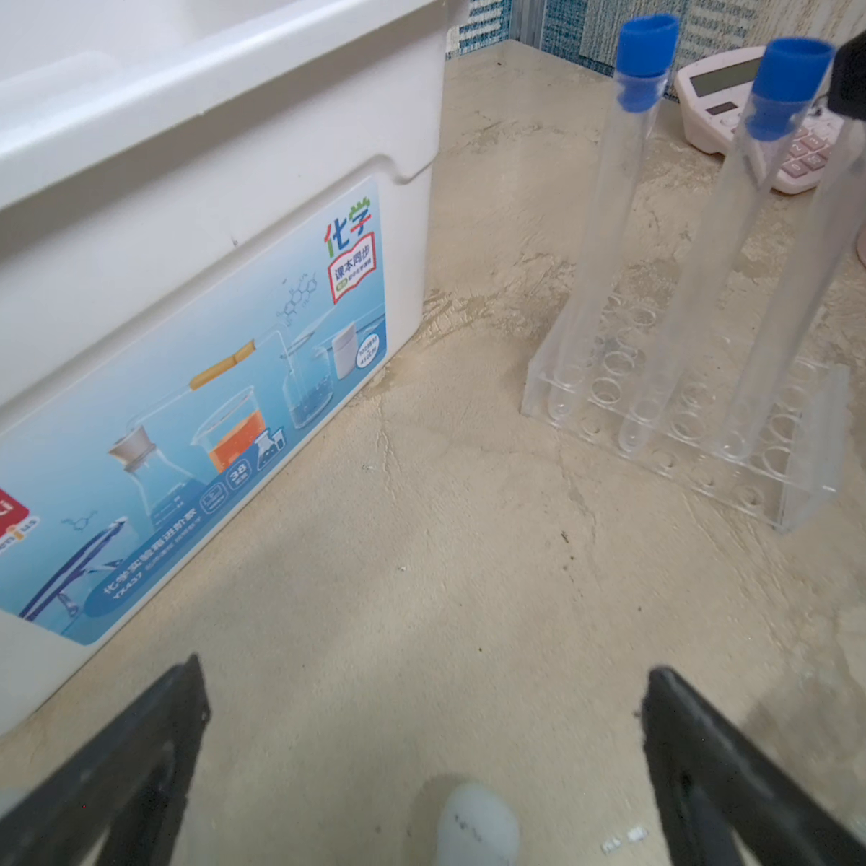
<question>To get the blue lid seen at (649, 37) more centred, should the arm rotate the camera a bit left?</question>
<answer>no</answer>
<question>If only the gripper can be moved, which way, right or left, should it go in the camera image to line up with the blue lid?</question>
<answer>right</answer>
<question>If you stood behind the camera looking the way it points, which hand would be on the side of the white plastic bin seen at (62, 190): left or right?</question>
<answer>left</answer>
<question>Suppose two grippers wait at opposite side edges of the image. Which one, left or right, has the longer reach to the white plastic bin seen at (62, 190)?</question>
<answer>right</answer>
